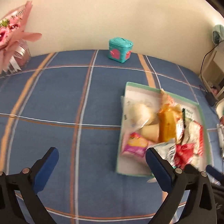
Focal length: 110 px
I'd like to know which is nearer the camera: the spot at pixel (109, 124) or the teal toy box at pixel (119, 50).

spot at pixel (109, 124)

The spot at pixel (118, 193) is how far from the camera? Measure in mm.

164

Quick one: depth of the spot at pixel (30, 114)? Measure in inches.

9.2

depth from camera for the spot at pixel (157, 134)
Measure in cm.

20.1

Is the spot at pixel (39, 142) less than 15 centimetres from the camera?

no

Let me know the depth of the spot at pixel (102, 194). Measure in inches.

6.3

